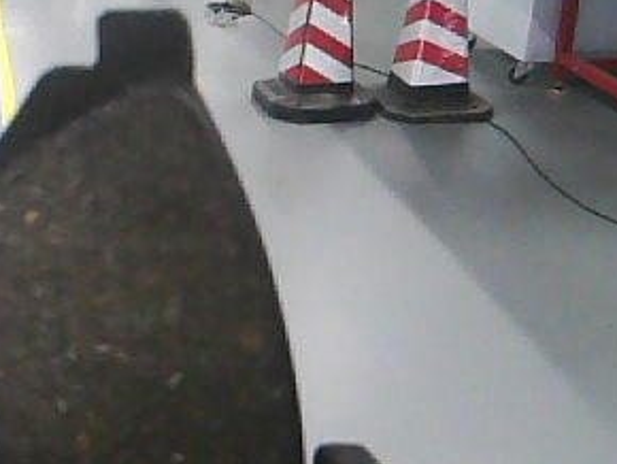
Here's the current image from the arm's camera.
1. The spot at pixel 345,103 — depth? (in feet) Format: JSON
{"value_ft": 11.1}
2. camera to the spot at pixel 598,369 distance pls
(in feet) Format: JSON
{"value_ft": 7.0}
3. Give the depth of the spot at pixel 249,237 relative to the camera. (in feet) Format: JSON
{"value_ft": 0.4}
